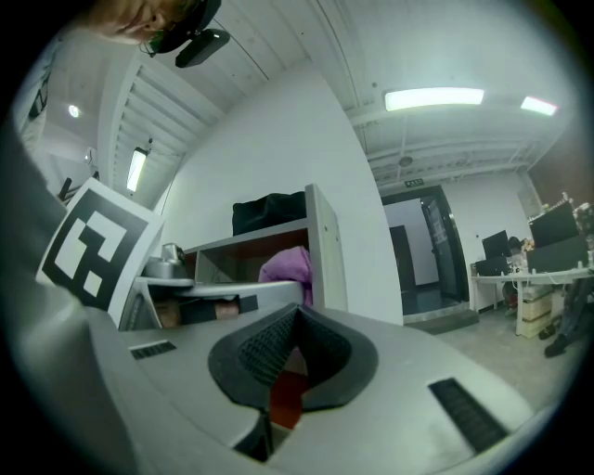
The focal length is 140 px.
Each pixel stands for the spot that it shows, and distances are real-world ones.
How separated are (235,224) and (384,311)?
33.9cm

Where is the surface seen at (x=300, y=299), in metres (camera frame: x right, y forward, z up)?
(0.003, 0.124, -0.062)

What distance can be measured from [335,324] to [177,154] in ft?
8.99

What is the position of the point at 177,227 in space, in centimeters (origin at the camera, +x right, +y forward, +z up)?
(-79.1, 75.9, 4.0)

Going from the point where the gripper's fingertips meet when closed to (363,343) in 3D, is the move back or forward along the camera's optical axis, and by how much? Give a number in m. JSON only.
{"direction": "back", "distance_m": 0.056}

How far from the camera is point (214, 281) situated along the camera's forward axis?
27.3 cm

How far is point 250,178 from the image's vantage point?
46.2 cm

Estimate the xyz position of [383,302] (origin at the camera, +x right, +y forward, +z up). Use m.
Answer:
(0.144, 0.196, -0.115)

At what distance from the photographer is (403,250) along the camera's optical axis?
2733 mm

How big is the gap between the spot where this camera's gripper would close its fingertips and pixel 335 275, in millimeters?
90

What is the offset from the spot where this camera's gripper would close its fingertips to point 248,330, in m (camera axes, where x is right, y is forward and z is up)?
(-0.019, -0.043, 0.001)

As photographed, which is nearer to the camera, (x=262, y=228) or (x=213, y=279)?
(x=262, y=228)

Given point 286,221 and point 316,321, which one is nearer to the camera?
point 316,321

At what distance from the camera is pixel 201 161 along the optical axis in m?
0.89

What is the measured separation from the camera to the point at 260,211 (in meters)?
0.27

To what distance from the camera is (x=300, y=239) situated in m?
0.19

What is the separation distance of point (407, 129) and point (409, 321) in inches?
122.60

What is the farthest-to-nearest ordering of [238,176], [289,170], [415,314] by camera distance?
1. [415,314]
2. [238,176]
3. [289,170]

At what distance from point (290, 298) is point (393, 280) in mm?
187

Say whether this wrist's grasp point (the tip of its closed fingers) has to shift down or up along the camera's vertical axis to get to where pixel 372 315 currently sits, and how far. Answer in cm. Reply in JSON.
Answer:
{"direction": "down", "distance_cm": 8.5}

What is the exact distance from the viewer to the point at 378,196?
0.25 meters

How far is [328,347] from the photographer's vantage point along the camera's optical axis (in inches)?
2.67

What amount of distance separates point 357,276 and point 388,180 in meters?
2.89

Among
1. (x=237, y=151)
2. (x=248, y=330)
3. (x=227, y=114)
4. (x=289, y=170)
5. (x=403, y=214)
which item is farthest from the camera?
(x=403, y=214)

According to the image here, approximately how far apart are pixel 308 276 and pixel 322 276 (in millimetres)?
16

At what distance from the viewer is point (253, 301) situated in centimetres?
8.4

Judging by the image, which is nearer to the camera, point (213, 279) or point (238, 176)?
point (213, 279)
